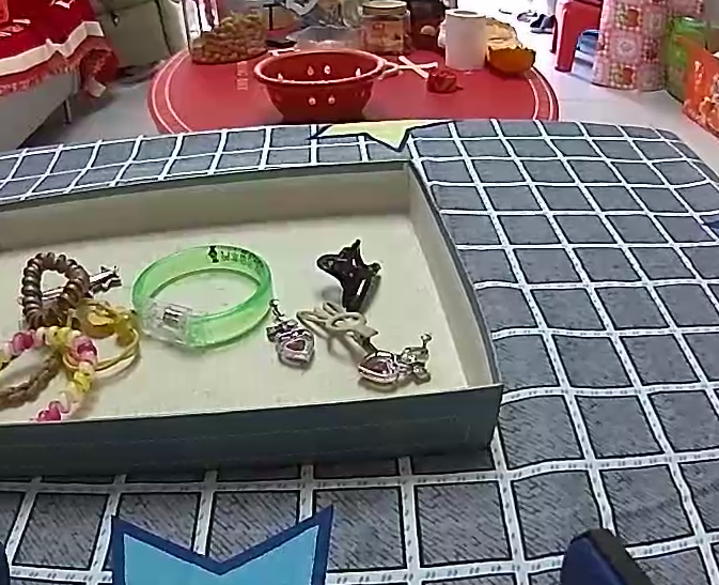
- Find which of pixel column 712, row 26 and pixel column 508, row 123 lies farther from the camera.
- pixel column 712, row 26
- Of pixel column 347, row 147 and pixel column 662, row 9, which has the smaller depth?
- pixel column 347, row 147
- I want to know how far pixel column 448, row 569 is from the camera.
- 21.7 centimeters
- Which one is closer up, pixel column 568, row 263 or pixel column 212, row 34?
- pixel column 568, row 263
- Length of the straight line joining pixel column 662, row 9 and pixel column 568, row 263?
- 240.2 centimeters
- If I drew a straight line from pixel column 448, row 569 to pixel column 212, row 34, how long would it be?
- 116.2 centimeters
